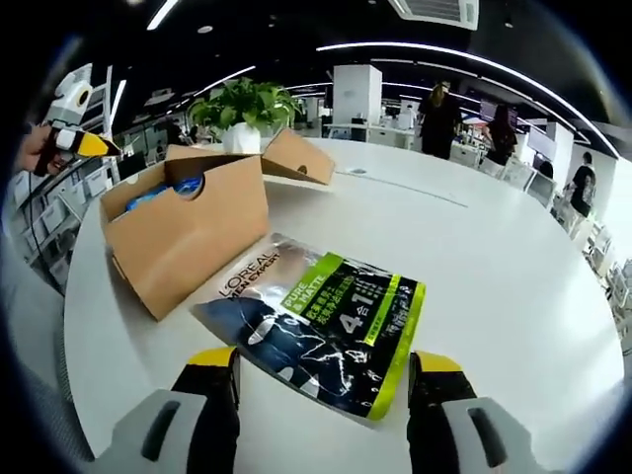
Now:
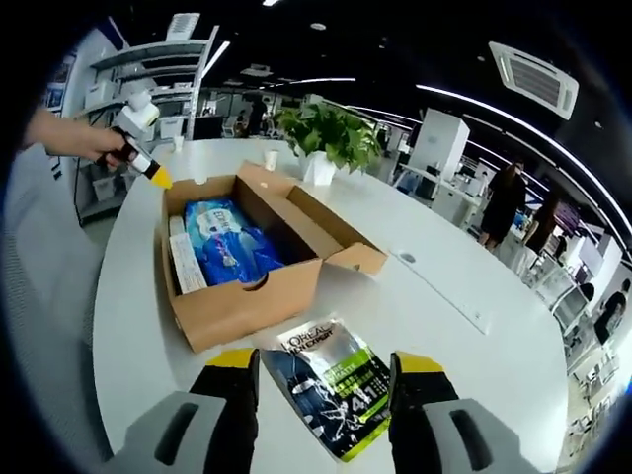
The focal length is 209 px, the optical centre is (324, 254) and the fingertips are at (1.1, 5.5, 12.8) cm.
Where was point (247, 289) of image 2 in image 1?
[186, 200]
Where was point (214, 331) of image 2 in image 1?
[167, 268]
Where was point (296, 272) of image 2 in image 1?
[235, 172]
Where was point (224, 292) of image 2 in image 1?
[161, 206]
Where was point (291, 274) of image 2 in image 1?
[230, 175]
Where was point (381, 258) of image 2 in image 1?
[328, 161]
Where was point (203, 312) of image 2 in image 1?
[143, 241]
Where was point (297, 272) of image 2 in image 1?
[236, 172]
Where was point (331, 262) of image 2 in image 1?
[270, 159]
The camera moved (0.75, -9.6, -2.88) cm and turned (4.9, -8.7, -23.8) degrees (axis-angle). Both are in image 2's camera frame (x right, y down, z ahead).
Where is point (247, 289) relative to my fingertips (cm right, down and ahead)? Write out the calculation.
Same point in image 1: (186, 200)
Lens distortion: too large to triangulate
Depth ≈ 17.6 cm
Right of the camera ≈ -6.8 cm
Down from the camera ≈ 3.1 cm
From the fingertips = (right, down, depth) − fingertips = (-6.8, 3.1, 17.6) − (1.1, 5.5, 12.8) = (-7.9, -2.4, 4.8) cm
Between the fingers? no
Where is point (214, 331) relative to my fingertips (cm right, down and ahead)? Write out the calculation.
Same point in image 1: (167, 268)
Lens distortion: too large to triangulate
Depth ≈ 17.5 cm
Right of the camera ≈ -10.7 cm
Down from the camera ≈ 7.5 cm
From the fingertips = (right, down, depth) − fingertips = (-10.7, 7.5, 17.5) − (1.1, 5.5, 12.8) = (-11.8, 2.0, 4.7) cm
Between the fingers? no
